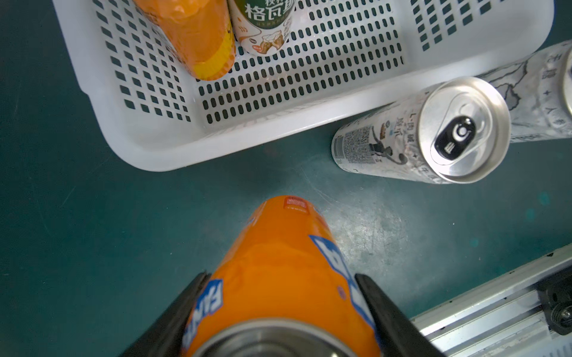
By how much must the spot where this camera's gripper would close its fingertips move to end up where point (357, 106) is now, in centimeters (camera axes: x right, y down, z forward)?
(5.4, -9.6, 4.9)

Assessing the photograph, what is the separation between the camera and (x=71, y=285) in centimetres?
23.4

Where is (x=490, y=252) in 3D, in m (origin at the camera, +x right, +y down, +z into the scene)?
(0.279, 0.100, 0.269)

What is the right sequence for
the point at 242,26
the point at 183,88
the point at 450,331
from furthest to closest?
the point at 450,331, the point at 183,88, the point at 242,26

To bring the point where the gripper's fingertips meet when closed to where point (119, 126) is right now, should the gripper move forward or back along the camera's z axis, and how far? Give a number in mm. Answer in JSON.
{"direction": "forward", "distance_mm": 41}

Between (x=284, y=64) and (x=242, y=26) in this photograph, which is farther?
(x=284, y=64)

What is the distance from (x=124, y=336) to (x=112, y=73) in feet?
0.908

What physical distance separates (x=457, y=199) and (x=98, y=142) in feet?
1.474

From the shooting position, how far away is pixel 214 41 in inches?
6.73

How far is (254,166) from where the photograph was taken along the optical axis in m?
0.244

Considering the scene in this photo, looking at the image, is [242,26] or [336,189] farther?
[336,189]

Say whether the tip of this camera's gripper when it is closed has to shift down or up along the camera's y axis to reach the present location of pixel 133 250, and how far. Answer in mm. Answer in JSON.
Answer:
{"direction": "down", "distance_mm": 35}

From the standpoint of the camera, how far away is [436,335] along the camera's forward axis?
0.865ft

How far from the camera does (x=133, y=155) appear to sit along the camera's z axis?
0.447 feet

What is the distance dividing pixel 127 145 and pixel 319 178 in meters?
0.191

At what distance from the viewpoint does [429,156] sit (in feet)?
0.357

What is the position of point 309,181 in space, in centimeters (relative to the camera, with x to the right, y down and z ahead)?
(3.3, 1.0, 24.9)

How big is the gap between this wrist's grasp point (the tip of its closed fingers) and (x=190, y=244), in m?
0.187

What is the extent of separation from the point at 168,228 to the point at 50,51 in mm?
230

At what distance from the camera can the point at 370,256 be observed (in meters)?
0.257

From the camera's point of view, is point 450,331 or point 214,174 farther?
point 450,331

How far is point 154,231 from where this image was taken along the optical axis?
23.9 cm

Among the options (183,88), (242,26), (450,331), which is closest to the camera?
(242,26)

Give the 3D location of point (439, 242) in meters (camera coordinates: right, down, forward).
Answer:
(0.207, 0.086, 0.263)

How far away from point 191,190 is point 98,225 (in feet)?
0.373

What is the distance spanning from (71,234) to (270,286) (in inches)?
11.94

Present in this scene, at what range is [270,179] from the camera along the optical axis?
24.6cm
